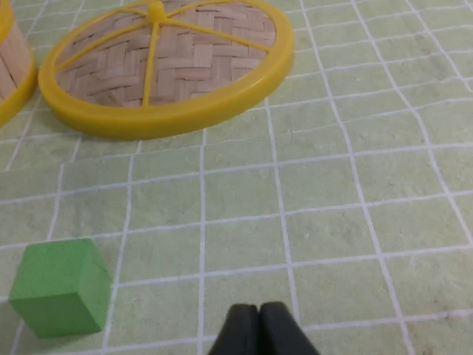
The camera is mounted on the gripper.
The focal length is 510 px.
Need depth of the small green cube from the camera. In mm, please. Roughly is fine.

around 238 mm

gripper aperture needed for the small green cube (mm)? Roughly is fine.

around 52 mm

